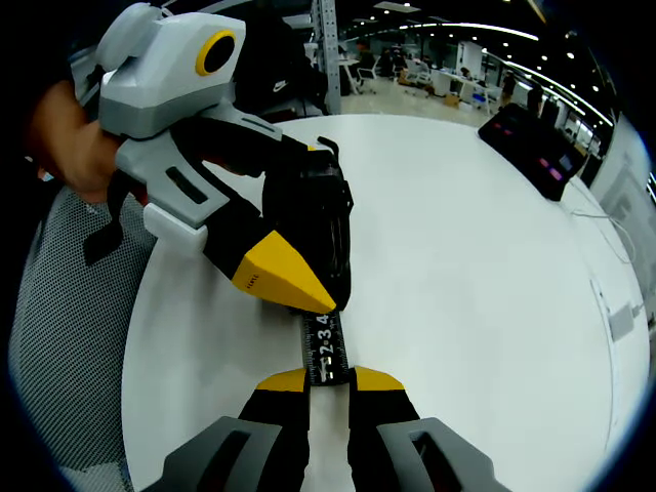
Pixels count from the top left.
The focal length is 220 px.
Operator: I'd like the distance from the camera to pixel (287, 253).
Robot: 3.9in
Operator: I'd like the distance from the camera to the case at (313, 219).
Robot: 4.2in
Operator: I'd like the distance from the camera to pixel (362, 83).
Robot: 111.0in
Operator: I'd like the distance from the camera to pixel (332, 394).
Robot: 4.6in
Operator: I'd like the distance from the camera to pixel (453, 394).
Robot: 4.2in
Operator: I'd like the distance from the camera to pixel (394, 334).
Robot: 5.3in
